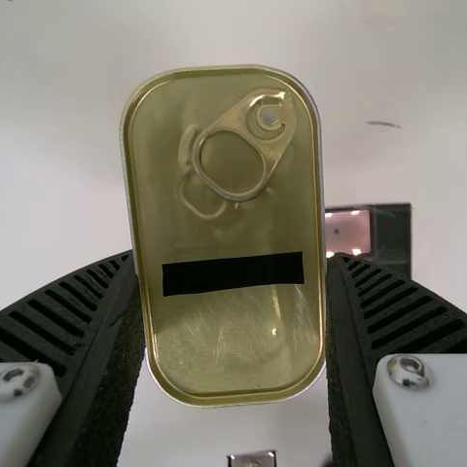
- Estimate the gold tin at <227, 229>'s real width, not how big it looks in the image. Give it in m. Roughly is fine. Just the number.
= 0.06
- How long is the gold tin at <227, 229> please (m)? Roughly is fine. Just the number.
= 0.10
